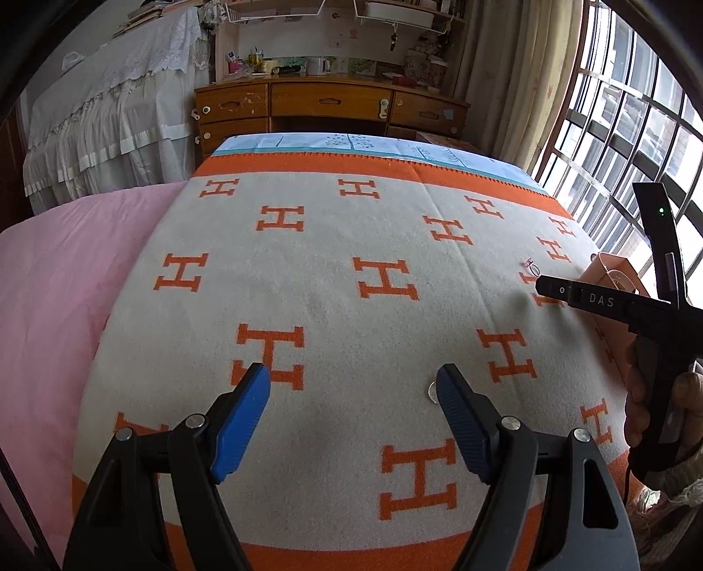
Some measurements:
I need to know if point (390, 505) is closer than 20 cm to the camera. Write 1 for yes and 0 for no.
1
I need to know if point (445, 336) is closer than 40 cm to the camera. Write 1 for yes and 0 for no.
1
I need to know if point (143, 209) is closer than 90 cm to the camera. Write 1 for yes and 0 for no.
1
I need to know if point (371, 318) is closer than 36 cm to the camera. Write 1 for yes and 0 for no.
1
